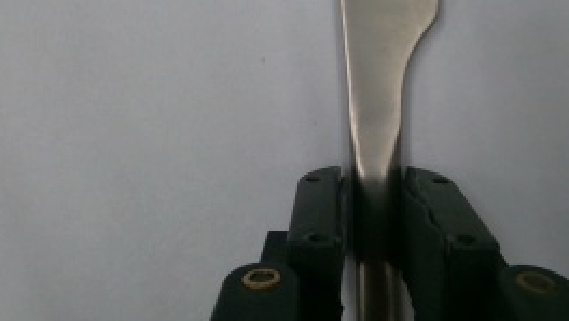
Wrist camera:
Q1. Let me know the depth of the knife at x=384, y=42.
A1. Approximately 3.3in.

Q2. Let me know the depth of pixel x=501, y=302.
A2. Approximately 2.4in.

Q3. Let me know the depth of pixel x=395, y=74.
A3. Approximately 3.3in.

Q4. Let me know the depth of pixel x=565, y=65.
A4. Approximately 3.8in.

